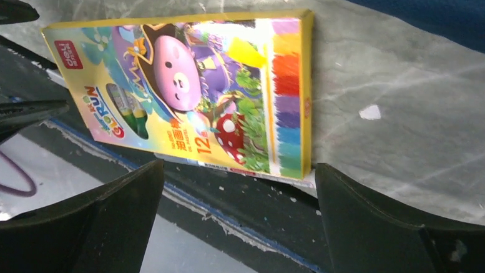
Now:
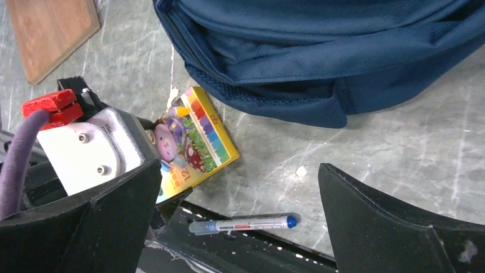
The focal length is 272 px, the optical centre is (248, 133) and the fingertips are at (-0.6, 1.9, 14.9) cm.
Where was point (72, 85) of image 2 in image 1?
out of view
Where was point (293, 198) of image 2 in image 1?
[336, 149]
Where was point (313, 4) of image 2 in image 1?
out of view
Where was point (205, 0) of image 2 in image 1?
out of view
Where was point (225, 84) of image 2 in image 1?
out of view
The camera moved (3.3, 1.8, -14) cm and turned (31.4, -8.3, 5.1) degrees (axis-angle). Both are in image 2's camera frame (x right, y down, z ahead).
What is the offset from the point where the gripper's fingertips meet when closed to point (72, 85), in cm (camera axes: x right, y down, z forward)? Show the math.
Match in image 1: out of view, so can't triangulate
Depth ≈ 20.1 cm
Right of the camera ≈ -13.2 cm
Down from the camera ≈ -3.6 cm
Offset = (right, down, depth) − fingertips = (-13.2, -3.6, 20.1) − (-0.6, 1.9, 14.9) = (-12.6, -5.5, 5.2) cm
Between the fingers? no
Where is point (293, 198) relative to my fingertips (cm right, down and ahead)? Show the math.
Match in image 1: (336, 149)
Lens distortion: small
Corrected for the turn = (336, 149) rotated by (-31.4, 8.3, -5.1) degrees = (417, 316)
Disparity in x = 417 − 293 = 124 px
Pixels from centre = 417 − 248 = 169 px
Depth = (focal length × move right − pixels from centre × move ahead) ÷ disparity = (272 × 3.3 − 169 × (-14)) ÷ 124 = (897.6 − (-2366)) ÷ 124 = 3263.6 ÷ 124 = 26.3 cm
Right of the camera = (x − centre x) × depth ÷ focal length = (293 − 248) × 26.3 ÷ 272 = 4.4 cm
Down from the camera = (y − centre y) × depth ÷ focal length = (198 − 133) × 26.3 ÷ 272 = 6.3 cm
Offset = (right, down, depth) − fingertips = (4.4, 6.3, 26.3) − (-0.6, 1.9, 14.9) = (5.0, 4.4, 11.4) cm
Between the fingers? no
